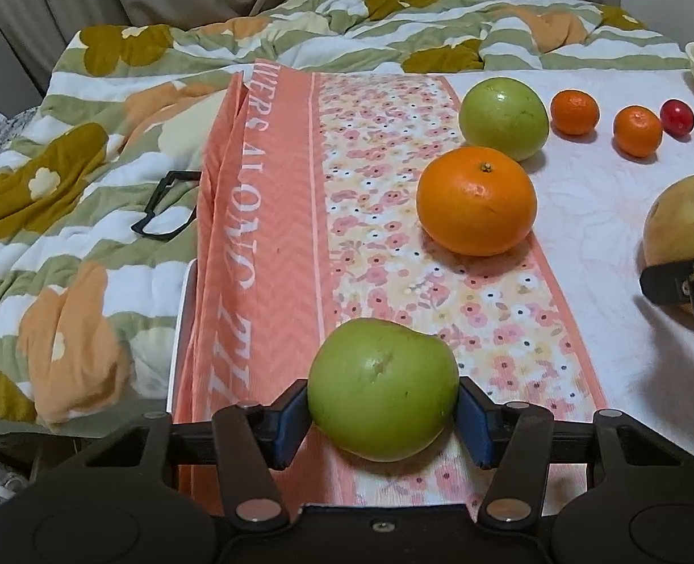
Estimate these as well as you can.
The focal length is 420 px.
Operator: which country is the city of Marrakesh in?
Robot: Marrakesh is in Morocco.
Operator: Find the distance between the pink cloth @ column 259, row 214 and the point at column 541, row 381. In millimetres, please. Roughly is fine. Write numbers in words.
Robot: one hundred seventy-nine millimetres
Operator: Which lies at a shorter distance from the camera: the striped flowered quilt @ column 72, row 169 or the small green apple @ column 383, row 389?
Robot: the small green apple
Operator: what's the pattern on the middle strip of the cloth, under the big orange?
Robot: It has a print of small pink and yellow flowers.
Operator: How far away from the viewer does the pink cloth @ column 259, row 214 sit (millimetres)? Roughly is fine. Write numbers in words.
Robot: two hundred forty-nine millimetres
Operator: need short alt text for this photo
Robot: A black gripper holds a green fruit above a cloth with other fruit laid out on it, next to a patterned bedspread.
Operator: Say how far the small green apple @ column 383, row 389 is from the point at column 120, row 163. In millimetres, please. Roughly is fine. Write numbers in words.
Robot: seven hundred twenty-two millimetres
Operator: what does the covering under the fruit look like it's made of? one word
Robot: Fabric
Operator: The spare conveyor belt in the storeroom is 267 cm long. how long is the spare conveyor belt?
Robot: The spare conveyor belt is 267 cm long.
